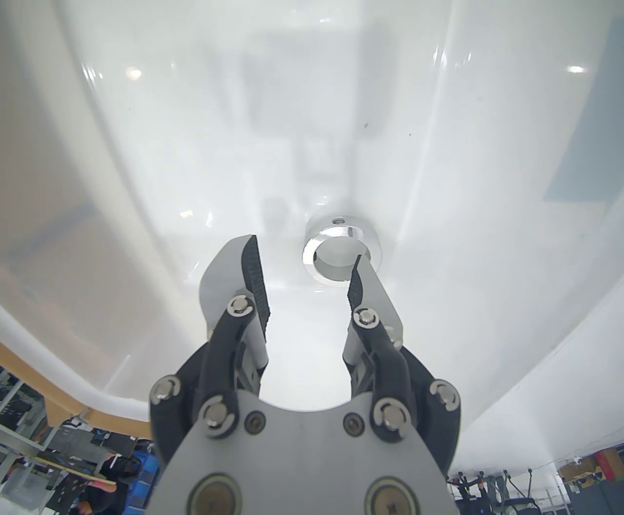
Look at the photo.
Q: is the spot at (411,118) behind the metal collar at pixel (342,249) depth-wise
Return a boolean.
A: False
Q: So how far away from us is the spot at (279,387) in this picture? Report lengths in inches.
A: 12.2 inches
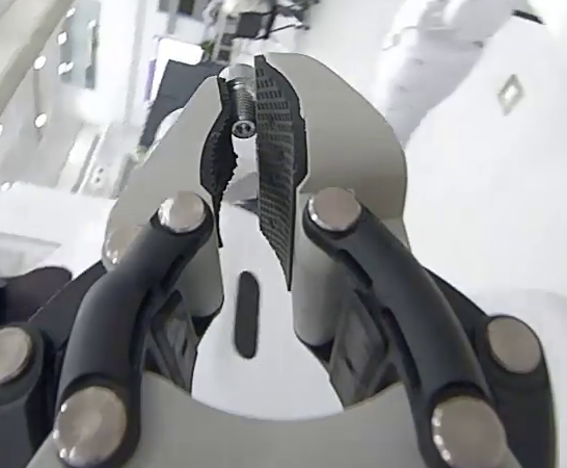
Q: is the spot at (400,357) behind the spot at (555,129) depth-wise
Return a boolean.
A: False
Q: So how far away from us is the small screw at pixel (241,115) in this picture? Report lengths in inches.
A: 4.8 inches
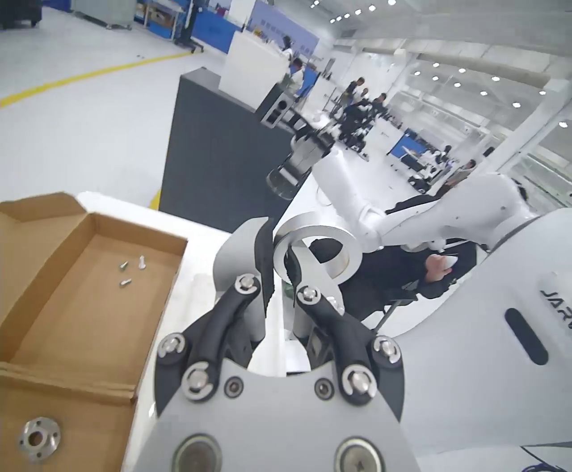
Q: is the spot at (126,391) behind the spot at (220,327) depth-wise
Return a boolean.
A: True
Q: So how far away from us is the spot at (481,340) in this picture? Report lengths in inches.
A: 10.8 inches
